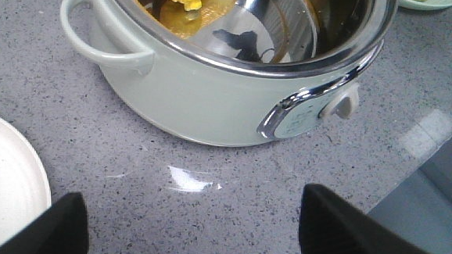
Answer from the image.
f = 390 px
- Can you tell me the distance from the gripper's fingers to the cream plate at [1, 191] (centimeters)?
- 23.8 cm
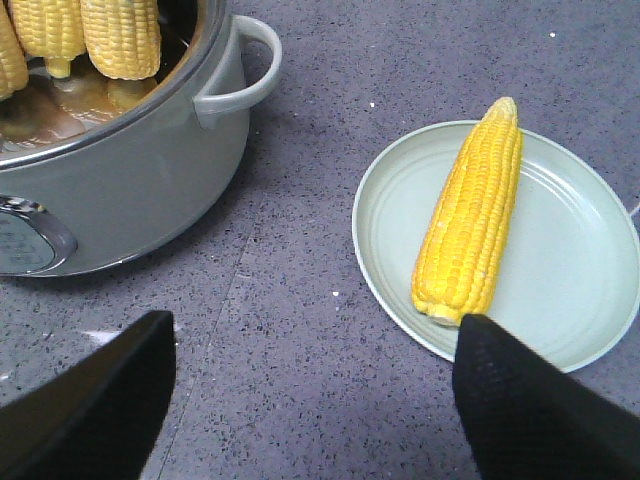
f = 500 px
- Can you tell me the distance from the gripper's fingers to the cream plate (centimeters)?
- 27.9 cm
